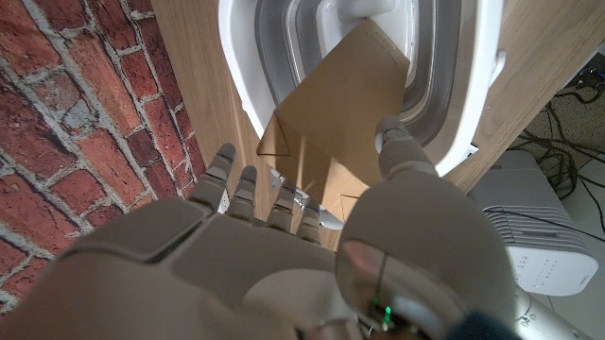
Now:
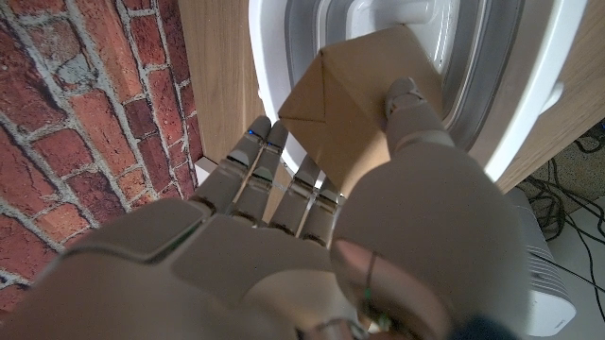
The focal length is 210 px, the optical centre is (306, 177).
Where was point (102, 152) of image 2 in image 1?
[113, 185]
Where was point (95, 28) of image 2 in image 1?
[90, 74]
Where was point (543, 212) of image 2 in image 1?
[553, 170]
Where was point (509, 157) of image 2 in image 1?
[474, 126]
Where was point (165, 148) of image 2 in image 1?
[170, 172]
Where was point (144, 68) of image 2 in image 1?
[139, 101]
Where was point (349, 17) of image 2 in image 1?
[318, 18]
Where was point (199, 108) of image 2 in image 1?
[196, 128]
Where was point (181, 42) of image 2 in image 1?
[169, 69]
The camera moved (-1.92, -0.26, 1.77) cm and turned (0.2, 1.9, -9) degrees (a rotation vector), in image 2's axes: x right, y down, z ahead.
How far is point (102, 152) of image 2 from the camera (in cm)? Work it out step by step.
Same point in image 1: (113, 185)
Lens distortion: small
Without the rotation = (113, 185) rotated by (-0.2, -1.9, 9) degrees = (101, 154)
Disparity in y = 154 − 152 = 2 px, too small to triangulate
Depth by eye ≈ 44.1 cm
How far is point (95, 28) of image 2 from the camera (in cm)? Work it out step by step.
Same point in image 1: (90, 74)
Lens distortion: small, but non-square pixels can throw off triangulation
Depth by eye ≈ 34.7 cm
